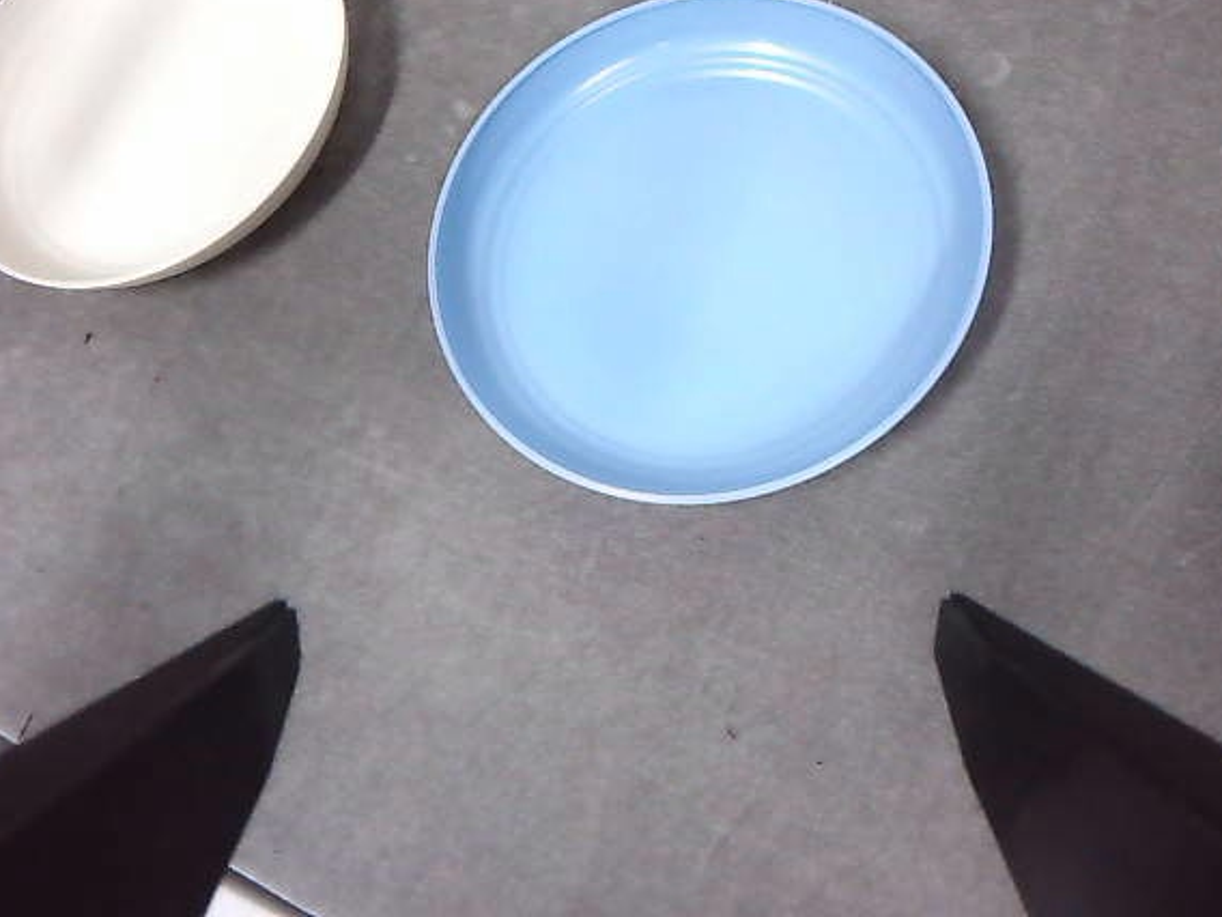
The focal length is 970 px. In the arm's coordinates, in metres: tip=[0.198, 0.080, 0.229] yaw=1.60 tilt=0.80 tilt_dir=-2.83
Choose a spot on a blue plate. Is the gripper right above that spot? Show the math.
Blue plate: pixel (713, 227)
Where the gripper would land: (791, 731)
Offset right in the image ≈ -0.017 m
Offset up in the image ≈ 0.180 m
Image right, in the arm's axes = (cos(yaw), sin(yaw)) = (cos(1.60), sin(1.60)) = (-0.029, 1.000)
Image up, in the arm's axes = (-sin(yaw), cos(yaw)) = (-1.000, -0.029)
Move = offset right * image right + offset up * image up = -0.017 * (-0.029, 1.000) + 0.180 * (-1.000, -0.029) = (-0.180, -0.022) m
Target = tip + move = (0.198, 0.080) + (-0.180, -0.022) = (0.018, 0.058) m
Length of the move = sqrt((-0.180)^2 + (-0.022)^2) = 0.181 m
Lined up (within 0.02 m)? 0.181 >= 0.02, so no
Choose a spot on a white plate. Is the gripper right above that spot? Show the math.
White plate: pixel (143, 97)
Where the gripper would land: (791, 731)
Offset right in the image ≈ -0.279 m
Offset up in the image ≈ 0.279 m
Image right, in the arm's axes = (cos(yaw), sin(yaw)) = (cos(1.60), sin(1.60)) = (-0.029, 1.000)
Image up, in the arm's axes = (-sin(yaw), cos(yaw)) = (-1.000, -0.029)
Move = offset right * image right + offset up * image up = -0.279 * (-0.029, 1.000) + 0.279 * (-1.000, -0.029) = (-0.271, -0.287) m
Target = tip + move = (0.198, 0.080) + (-0.271, -0.287) = (-0.073, -0.207) m
Length of the move = sqrt((-0.271)^2 + (-0.287)^2) = 0.395 m
Lined up (within 0.02 m)? 0.395 >= 0.02, so no
